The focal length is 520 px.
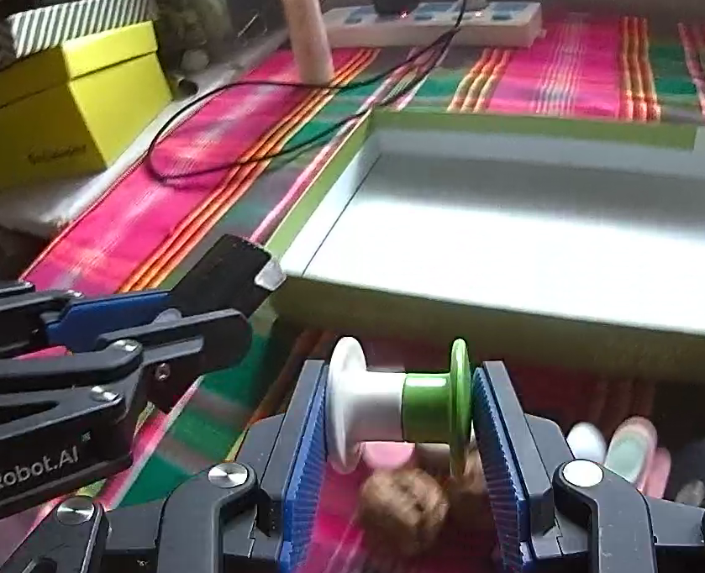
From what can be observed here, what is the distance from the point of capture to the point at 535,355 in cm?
19.8

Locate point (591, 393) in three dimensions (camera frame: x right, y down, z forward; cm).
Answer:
(9.4, 4.4, 18.7)

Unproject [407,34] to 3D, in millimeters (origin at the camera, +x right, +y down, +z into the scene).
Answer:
(52, -253, 473)

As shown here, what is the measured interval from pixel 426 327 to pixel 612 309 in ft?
0.278

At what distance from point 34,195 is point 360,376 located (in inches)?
19.18

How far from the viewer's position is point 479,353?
21.0 centimetres

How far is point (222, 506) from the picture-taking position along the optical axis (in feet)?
0.248

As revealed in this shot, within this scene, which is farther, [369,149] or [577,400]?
[369,149]

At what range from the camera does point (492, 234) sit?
0.260 meters

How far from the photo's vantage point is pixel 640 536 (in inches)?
2.39

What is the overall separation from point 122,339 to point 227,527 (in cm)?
7.4

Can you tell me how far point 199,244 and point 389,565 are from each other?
22.8 cm

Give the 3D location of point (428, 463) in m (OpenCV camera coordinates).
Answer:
(0.027, 0.064, 0.178)

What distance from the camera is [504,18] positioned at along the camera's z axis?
42.5 cm

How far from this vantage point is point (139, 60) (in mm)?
472

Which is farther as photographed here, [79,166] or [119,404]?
[79,166]

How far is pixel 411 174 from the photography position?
0.313 metres

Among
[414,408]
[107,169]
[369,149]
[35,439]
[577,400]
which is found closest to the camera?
[35,439]

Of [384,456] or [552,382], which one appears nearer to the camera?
[384,456]

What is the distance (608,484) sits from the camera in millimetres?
73

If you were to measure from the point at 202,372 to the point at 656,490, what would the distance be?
14.8 centimetres

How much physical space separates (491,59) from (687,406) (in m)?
0.358

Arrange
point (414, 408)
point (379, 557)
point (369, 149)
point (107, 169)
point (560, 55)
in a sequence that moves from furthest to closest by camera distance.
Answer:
point (107, 169) → point (560, 55) → point (369, 149) → point (379, 557) → point (414, 408)
